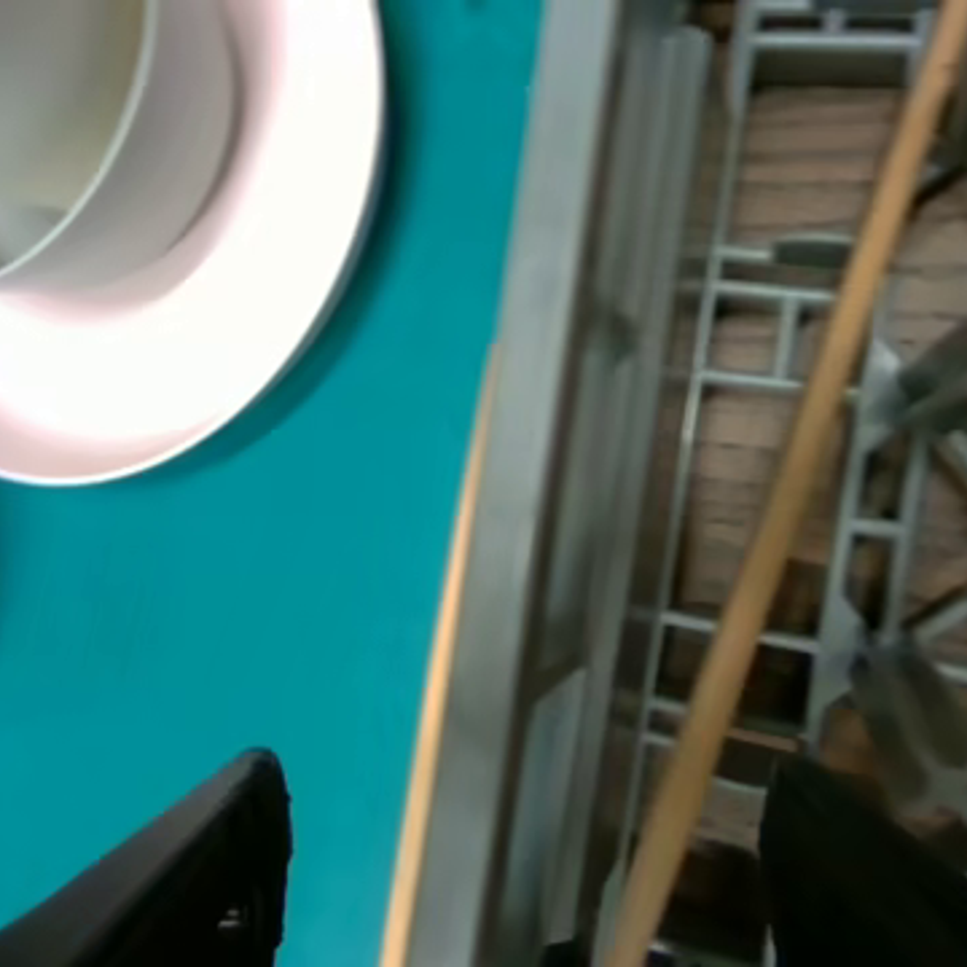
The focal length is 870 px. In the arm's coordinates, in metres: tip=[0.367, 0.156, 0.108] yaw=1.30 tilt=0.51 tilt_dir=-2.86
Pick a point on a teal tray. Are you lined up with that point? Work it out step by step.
Teal tray: at (210, 592)
Where the gripper would land: (619, 679)
Error right in the image ≈ -0.123 m
Error up in the image ≈ 0.003 m
Image right, in the arm's axes = (cos(yaw), sin(yaw)) = (cos(1.30), sin(1.30)) = (0.267, 0.964)
Image up, in the arm's axes = (-sin(yaw), cos(yaw)) = (-0.964, 0.267)
Move = error right × image right + error up × image up = -0.123 × (0.267, 0.964) + 0.003 × (-0.964, 0.267) = (-0.036, -0.118) m
Goal = tip + move = (0.367, 0.156) + (-0.036, -0.118) = (0.331, 0.038) m
Length of the move = √((-0.036)² + (-0.118)²) = 0.123 m
Lined up (within 0.02 m)? 0.123 ≥ 0.02, so no
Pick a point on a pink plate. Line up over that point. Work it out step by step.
Pink plate: at (60, 388)
Where the gripper would land: (619, 679)
Error right in the image ≈ -0.170 m
Error up in the image ≈ 0.060 m
Image right, in the arm's axes = (cos(yaw), sin(yaw)) = (cos(1.30), sin(1.30)) = (0.267, 0.964)
Image up, in the arm's axes = (-sin(yaw), cos(yaw)) = (-0.964, 0.267)
Move = error right × image right + error up × image up = -0.170 × (0.267, 0.964) + 0.060 × (-0.964, 0.267) = (-0.103, -0.148) m
Goal = tip + move = (0.367, 0.156) + (-0.103, -0.148) = (0.264, 0.008) m
Length of the move = √((-0.103)² + (-0.148)²) = 0.180 m
Lined up to begin with (within 0.02 m)? 0.180 ≥ 0.02, so no
